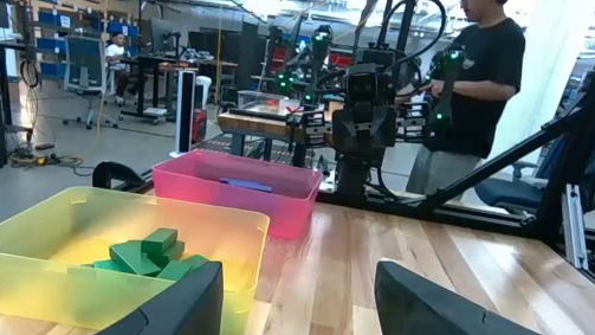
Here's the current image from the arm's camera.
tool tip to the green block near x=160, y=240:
34 cm
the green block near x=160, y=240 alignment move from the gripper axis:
left 13 cm, then down 12 cm
